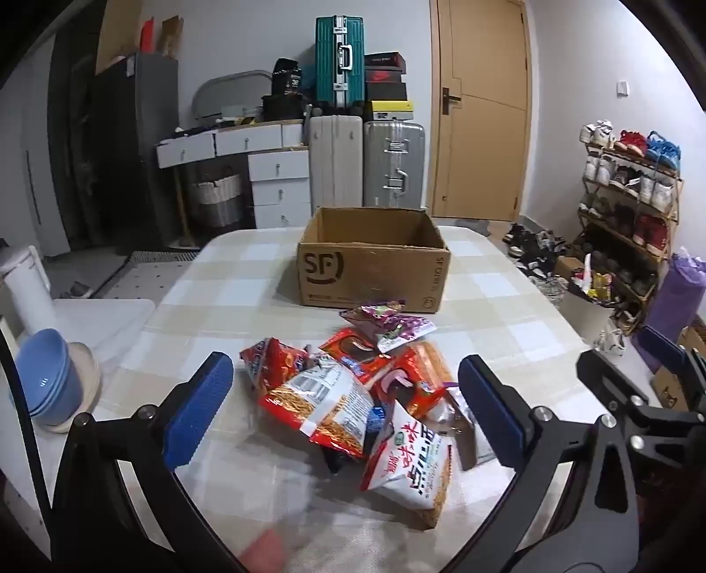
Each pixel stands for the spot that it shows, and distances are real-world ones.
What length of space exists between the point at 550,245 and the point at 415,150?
4.407ft

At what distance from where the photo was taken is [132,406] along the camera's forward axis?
0.253 meters

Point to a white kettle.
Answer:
(27,290)

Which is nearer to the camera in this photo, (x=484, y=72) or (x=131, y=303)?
(x=131, y=303)

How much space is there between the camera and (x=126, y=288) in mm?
1445

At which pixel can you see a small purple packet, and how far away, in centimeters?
(388, 323), 35.3 centimeters

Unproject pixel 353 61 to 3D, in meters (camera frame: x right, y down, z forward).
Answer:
(0.054, -1.549, 1.506)

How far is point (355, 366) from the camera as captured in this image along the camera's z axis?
316 mm

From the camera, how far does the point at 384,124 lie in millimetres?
1531

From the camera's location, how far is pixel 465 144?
7.063ft

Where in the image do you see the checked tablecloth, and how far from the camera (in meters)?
(508, 317), 0.433 meters

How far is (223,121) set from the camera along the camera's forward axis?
162.8 centimetres

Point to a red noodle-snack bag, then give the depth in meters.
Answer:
(327, 406), 0.203 meters

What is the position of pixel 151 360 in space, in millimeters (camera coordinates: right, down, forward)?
(-305, 132, 330)

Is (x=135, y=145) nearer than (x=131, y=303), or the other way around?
(x=131, y=303)

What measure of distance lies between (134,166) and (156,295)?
3.242 ft

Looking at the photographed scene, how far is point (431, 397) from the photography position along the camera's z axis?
253 millimetres

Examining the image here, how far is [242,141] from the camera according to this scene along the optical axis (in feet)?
5.157

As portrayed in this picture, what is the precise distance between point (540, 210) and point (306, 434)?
10.090 feet

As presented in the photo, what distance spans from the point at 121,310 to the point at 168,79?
2052 millimetres
